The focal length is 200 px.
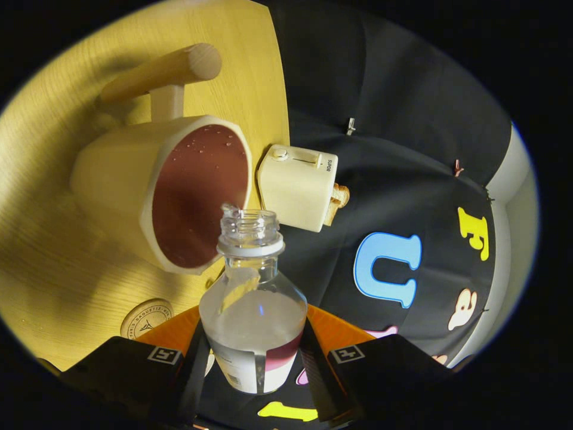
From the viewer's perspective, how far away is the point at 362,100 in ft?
2.499

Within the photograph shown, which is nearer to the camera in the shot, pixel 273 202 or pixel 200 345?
pixel 200 345

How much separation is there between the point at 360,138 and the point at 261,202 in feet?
2.665

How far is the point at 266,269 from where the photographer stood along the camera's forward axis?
9.2cm

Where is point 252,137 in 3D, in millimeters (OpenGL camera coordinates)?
(-58, 162, -327)

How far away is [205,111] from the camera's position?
0.596ft

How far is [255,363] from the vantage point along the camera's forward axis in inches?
3.17

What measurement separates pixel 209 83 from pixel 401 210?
846mm

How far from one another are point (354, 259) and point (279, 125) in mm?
547

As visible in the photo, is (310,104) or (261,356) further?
(310,104)

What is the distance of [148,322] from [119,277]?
0.086 meters

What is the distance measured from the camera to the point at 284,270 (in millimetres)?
637

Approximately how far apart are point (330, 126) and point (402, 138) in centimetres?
42.7

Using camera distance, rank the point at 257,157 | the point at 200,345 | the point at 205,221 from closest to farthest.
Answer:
the point at 200,345 < the point at 205,221 < the point at 257,157

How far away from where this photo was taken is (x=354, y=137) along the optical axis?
94.8cm

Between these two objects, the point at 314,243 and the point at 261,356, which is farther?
the point at 314,243

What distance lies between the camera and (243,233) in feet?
0.280

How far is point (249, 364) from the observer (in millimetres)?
81

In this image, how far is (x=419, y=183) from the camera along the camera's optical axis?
82.7 centimetres

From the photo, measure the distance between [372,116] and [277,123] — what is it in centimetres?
68.8

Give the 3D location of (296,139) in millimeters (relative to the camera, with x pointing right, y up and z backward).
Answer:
(66, 454, -961)

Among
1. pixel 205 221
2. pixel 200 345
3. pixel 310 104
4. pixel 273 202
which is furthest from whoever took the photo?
pixel 310 104

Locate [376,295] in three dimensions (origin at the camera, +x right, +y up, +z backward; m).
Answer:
(0.328, -0.316, -0.582)
